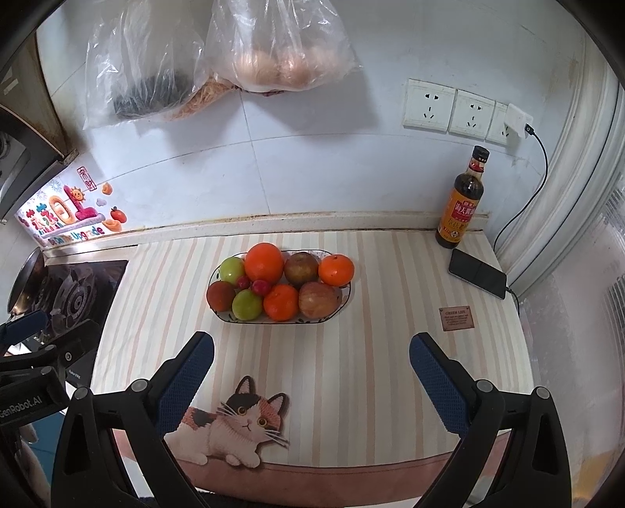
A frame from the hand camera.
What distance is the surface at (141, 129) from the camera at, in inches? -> 12.8 inches
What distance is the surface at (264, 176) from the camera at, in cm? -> 44.8 centimeters
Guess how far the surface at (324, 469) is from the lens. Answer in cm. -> 27.6 centimeters
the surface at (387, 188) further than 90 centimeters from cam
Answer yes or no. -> No
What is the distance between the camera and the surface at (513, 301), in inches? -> 16.2 inches
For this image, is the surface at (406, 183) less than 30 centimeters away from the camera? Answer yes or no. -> No
